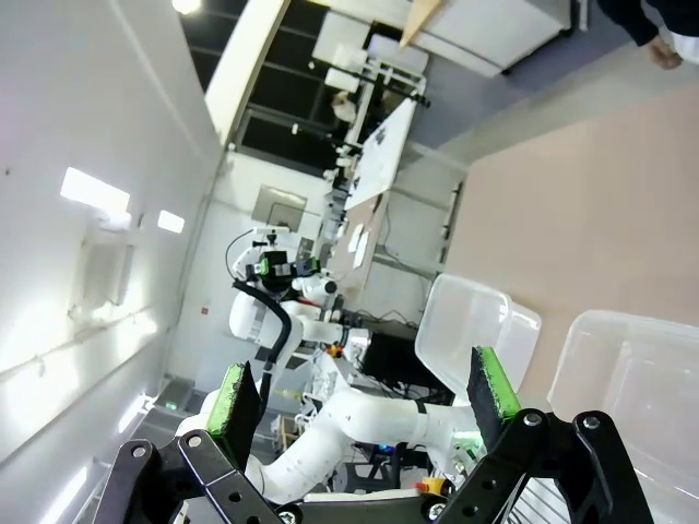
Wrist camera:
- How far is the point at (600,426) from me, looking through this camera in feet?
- 0.3 feet.
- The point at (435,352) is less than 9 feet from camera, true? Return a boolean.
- True
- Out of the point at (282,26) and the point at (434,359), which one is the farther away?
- That would be the point at (282,26).
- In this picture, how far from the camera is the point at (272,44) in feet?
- Its depth is about 15.3 feet.
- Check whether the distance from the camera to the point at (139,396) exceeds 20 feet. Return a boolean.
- False
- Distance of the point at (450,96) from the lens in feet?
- That's 12.8 feet.
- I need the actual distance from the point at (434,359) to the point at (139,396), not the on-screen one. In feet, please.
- 14.2 feet
